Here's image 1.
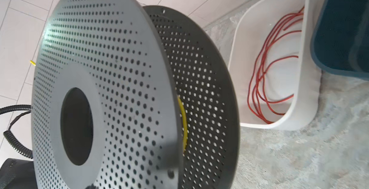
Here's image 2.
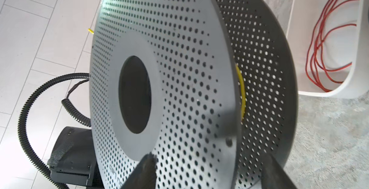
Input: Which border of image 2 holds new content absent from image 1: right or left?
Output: left
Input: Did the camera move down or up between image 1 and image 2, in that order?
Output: down
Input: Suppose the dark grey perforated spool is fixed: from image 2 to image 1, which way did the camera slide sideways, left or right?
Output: right
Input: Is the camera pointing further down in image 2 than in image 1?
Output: yes
